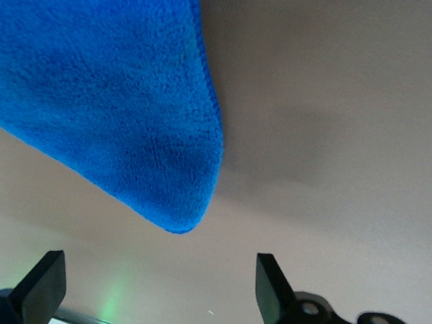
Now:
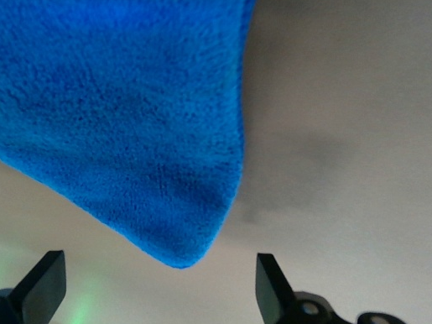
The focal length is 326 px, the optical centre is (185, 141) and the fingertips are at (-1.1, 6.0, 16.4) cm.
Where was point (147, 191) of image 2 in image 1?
[144, 163]
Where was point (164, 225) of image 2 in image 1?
[162, 192]
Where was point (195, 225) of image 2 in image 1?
[187, 191]
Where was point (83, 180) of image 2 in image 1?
[89, 154]
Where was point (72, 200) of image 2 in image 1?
[83, 174]
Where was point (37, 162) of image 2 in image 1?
[50, 139]
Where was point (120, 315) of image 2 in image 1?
[145, 297]
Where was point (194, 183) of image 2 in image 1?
[183, 152]
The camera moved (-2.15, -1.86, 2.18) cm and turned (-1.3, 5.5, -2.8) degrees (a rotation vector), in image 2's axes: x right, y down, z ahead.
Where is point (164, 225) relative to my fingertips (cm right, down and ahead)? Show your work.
Match in image 1: (162, 192)
Lens distortion: small
With the camera's turn undone = (162, 192) rotated by (1.3, -5.5, 2.8) degrees = (128, 183)
Parallax in y = 183 − 225 = -42 px
Pixels from centre = 183 − 141 = 42 px
Depth = (focal length × move down − pixels from centre × move ahead) ÷ parallax = (326 × (-1.86) − 42 × 2.18) ÷ (-42) = (-606.36 − 91.56) ÷ (-42) = -697.92 ÷ (-42) = 16.6 cm
Right of the camera = (x − centre x) × depth ÷ focal length = (164 − 185) × 16.6 ÷ 326 = -1.1 cm
Down from the camera = (y − centre y) × depth ÷ focal length = (225 − 141) × 16.6 ÷ 326 = 4.3 cm
Offset = (right, down, depth) − fingertips = (-1.1, 4.3, 16.6) − (-1.1, 6.0, 16.4) = (0.0, -1.7, 0.2) cm
Would the fingertips close on that exact spot? maybe
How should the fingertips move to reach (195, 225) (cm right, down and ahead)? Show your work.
Match in image 1: (187, 191)
Lens distortion: small
With the camera's turn undone = (187, 191) rotated by (1.3, -5.5, 2.8) degrees = (153, 183)
Parallax in x = 153 − 195 = -42 px
Pixels from centre = 153 − 185 = -32 px
Depth = (focal length × move right − pixels from centre × move ahead) ÷ parallax = (326 × (-2.15) − (-32) × 2.18) ÷ (-42) = (-700.9 − (-69.76)) ÷ (-42) = -631.14 ÷ (-42) = 15.0 cm
Right of the camera = (x − centre x) × depth ÷ focal length = (195 − 185) × 15.0 ÷ 326 = 0.5 cm
Down from the camera = (y − centre y) × depth ÷ focal length = (225 − 141) × 15.0 ÷ 326 = 3.9 cm
Offset = (right, down, depth) − fingertips = (0.5, 3.9, 15.0) − (-1.1, 6.0, 16.4) = (1.6, -2.1, -1.4) cm
Would the fingertips close on that exact spot? no
